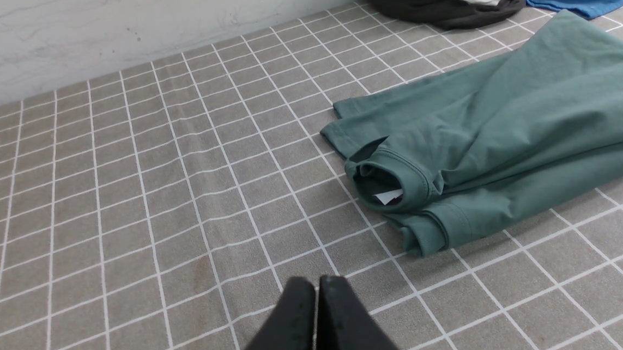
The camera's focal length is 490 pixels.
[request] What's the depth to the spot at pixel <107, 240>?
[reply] The depth is 19 inches.
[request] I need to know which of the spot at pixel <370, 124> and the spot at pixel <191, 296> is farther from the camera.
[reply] It would be the spot at pixel <370, 124>.
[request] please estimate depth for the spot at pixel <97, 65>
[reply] Looks like 29 inches.
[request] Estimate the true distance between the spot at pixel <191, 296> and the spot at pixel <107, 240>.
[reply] Looks like 5 inches.
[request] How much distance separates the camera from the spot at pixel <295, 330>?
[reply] I'd estimate 3 inches.
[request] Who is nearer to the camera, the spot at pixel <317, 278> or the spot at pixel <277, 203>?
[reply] The spot at pixel <317, 278> is closest.
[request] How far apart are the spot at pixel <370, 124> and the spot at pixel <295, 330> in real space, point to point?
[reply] Best guess: 19 inches.
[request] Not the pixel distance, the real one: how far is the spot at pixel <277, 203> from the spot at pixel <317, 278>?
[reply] About 4 inches, straight-line.
